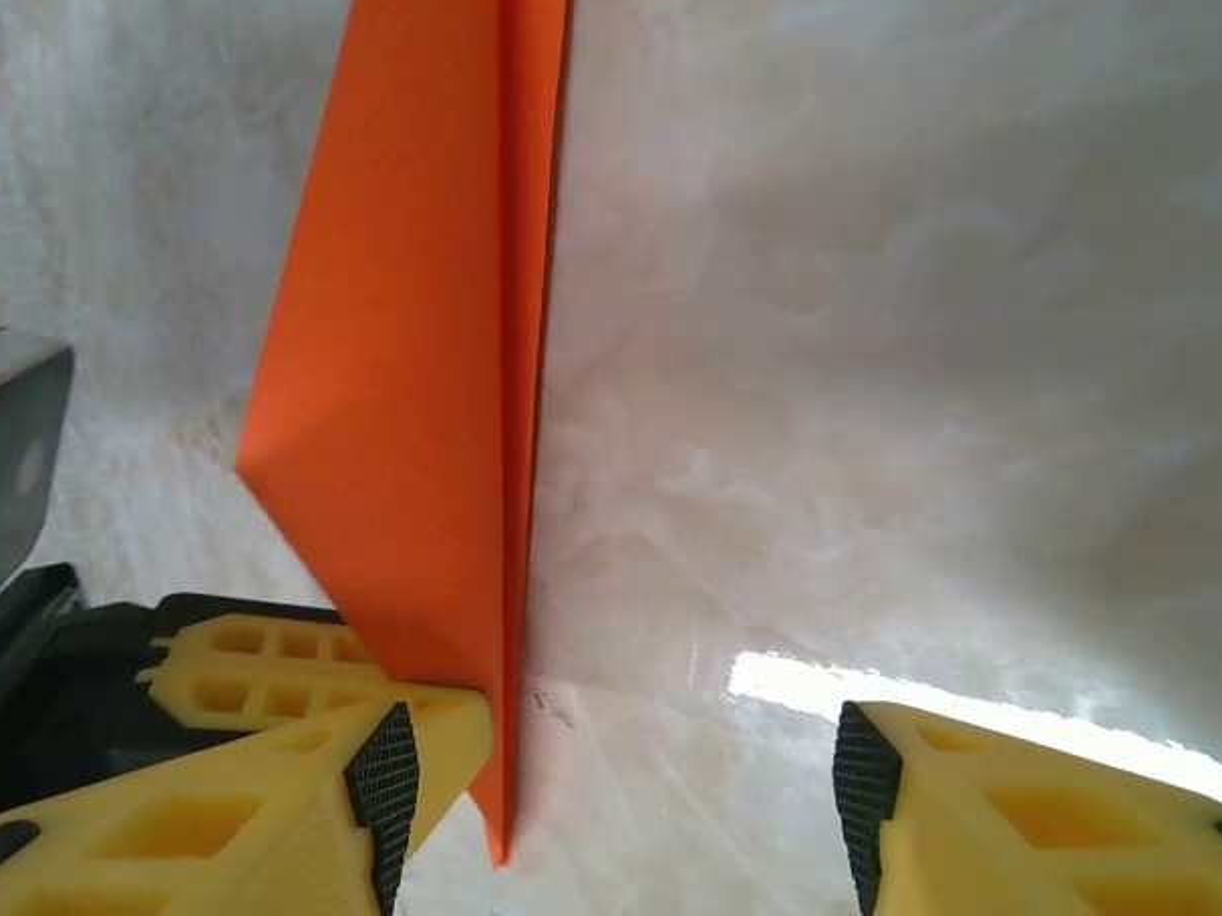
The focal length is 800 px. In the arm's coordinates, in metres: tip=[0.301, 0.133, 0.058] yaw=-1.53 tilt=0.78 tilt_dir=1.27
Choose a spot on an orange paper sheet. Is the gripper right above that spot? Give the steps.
Orange paper sheet: pixel (387, 447)
Going straight down, the gripper lands at: (829, 615)
Gap right in the image ≈ -0.069 m
Gap up in the image ≈ 0.023 m
Image right, in the arm's axes = (cos(yaw), sin(yaw)) = (cos(-1.53), sin(-1.53)) = (0.041, -0.999)
Image up, in the arm's axes = (-sin(yaw), cos(yaw)) = (0.999, 0.041)
Move = gap right × image right + gap up × image up = -0.069 × (0.041, -0.999) + 0.023 × (0.999, 0.041) = (0.020, 0.070) m
New position = tip + move = (0.301, 0.133) + (0.020, 0.070) = (0.321, 0.203) m
Length of the move = √(0.020² + 0.070²) = 0.073 m
Lined up (within 0.02 m)? 0.073 ≥ 0.02, so no
